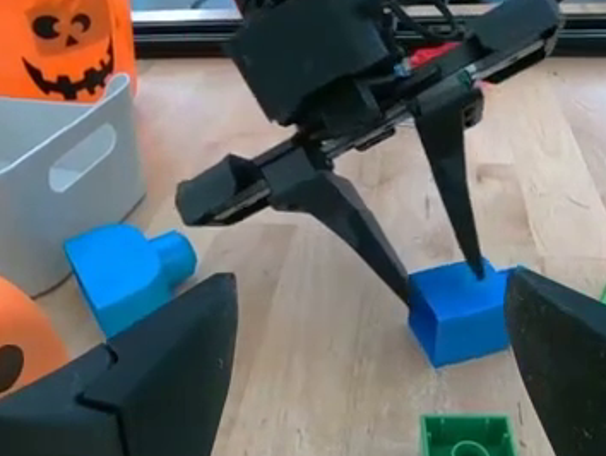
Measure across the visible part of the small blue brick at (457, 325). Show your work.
Real span ≈ 4.4 cm
Endpoints: (457, 263), (457, 362)
Span in the image = 362 - 263 = 99 px
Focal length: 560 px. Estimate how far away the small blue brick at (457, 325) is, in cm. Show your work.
Depth = focal length * real span / span in the image = 560 * 4.4 / 99 = 24.9 cm
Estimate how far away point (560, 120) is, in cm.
42.9
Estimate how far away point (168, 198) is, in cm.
37.9
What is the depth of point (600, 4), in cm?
60.8
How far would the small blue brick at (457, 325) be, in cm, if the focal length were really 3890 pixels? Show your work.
Depth = focal length * real span / span in the image = 3890 * 4.4 / 99 = 172.9 cm
